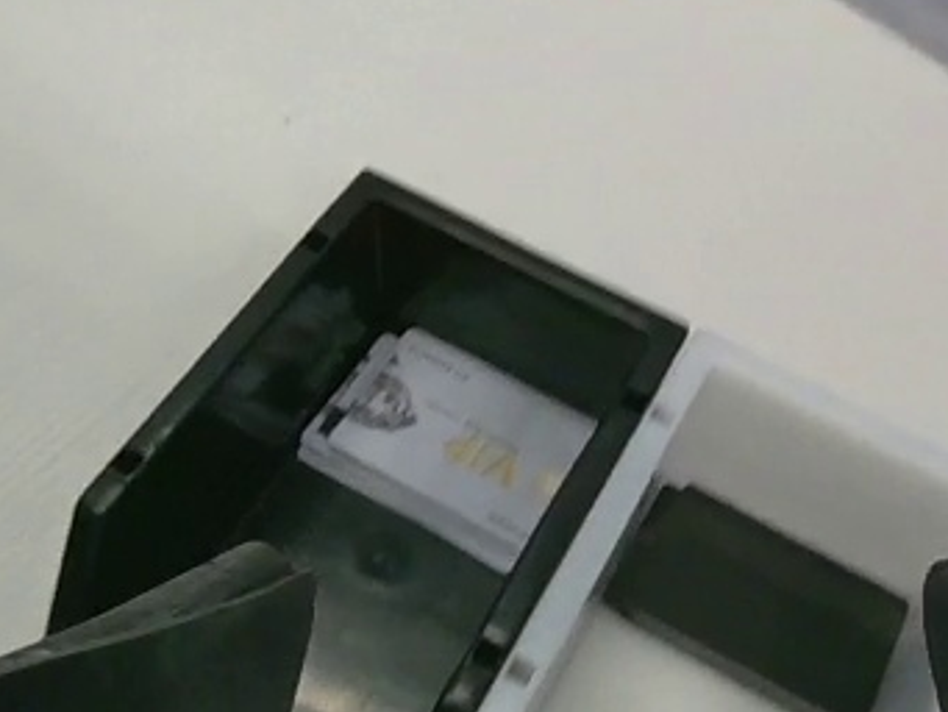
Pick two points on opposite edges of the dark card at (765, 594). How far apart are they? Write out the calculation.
Real size: about 5.2 cm
Endpoints: (725, 669), (794, 542)
Size in the image = sqrt((794 - 725)^2 + (669 - 542)^2) = 145 px
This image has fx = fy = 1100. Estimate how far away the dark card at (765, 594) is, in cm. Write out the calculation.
Distance from the camera = focal length * real size / size in the image = 1100 * 5.2 / 145 = 39.4 cm
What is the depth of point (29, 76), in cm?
45.3
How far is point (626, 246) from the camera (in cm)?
45.7
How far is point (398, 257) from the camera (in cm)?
37.1
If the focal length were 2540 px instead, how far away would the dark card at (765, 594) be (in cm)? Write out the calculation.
Distance from the camera = focal length * real size / size in the image = 2540 * 5.2 / 145 = 91.1 cm
